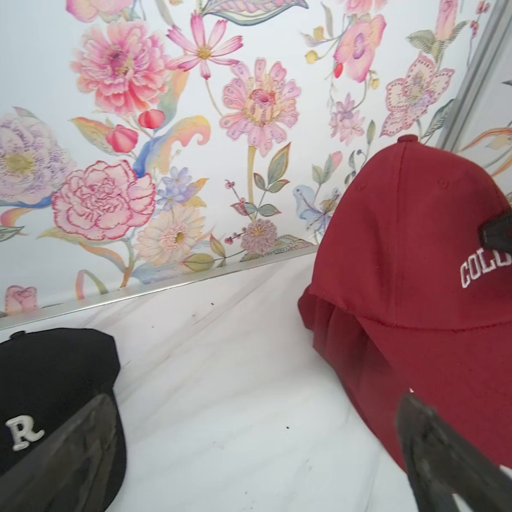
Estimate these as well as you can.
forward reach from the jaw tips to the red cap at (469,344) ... 7.9 centimetres
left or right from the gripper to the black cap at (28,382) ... left
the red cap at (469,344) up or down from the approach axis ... down
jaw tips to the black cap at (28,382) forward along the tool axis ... 15.2 centimetres
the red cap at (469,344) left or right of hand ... right
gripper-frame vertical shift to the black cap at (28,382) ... 17.0 centimetres down
